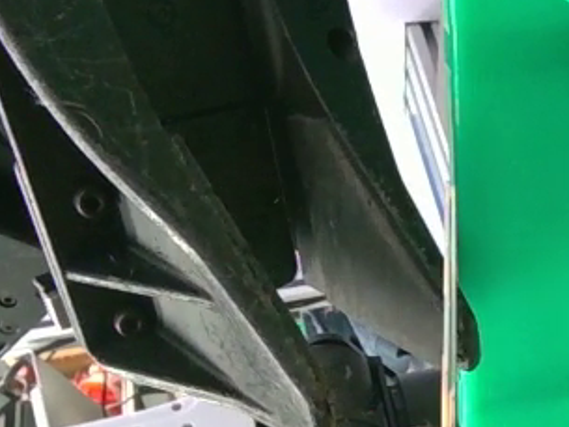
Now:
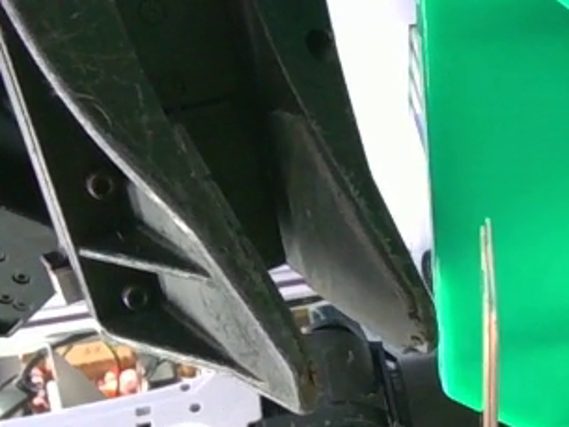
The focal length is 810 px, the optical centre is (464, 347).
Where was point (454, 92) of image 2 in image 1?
[489, 129]
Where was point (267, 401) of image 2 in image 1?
out of view
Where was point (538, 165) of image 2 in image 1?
out of view
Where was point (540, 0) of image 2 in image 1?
out of view
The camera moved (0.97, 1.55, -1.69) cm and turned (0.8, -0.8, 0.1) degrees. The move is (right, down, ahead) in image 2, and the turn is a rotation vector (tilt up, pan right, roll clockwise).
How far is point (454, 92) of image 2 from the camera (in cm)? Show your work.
In image 1: (489, 129)
Lens distortion: small
With the camera's turn undone = (489, 129) rotated by (-0.8, 0.8, -0.1) degrees = (500, 141)
Parallax in y = 141 - 92 = 49 px
Pixels from centre = 141 - 347 = -206 px
Depth = (focal length * move down - pixels from centre * move ahead) / parallax = (810 * 1.55 - (-206) * (-1.69)) / 49 = (1255.5 - 348.14) / 49 = 907.36 / 49 = 18.5 cm
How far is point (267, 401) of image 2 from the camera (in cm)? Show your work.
In image 1: out of view, so can't triangulate
Estimated depth ≈ 46.3 cm
